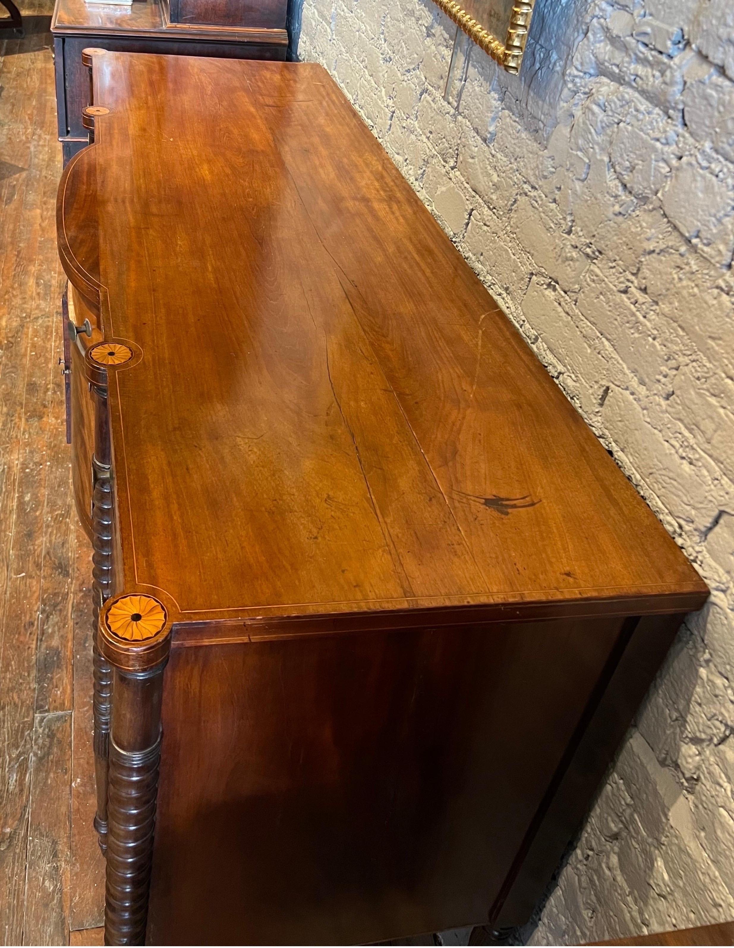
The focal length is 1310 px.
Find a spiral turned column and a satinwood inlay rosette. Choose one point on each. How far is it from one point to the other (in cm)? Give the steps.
Spiral turned column: at (134, 756), depth ≈ 133.4 cm
Satinwood inlay rosette: at (135, 618), depth ≈ 127.1 cm
Difference across the image ≈ 14.8 cm
Depth difference = 133.4 - 127.1 = 6.3 cm
Total distance = √(difference across the image² + depth difference²) = √(14.8² + 6.3²) = 16.1 cm
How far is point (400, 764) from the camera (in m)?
1.50
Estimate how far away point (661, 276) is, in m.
1.49
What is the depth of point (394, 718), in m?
1.45
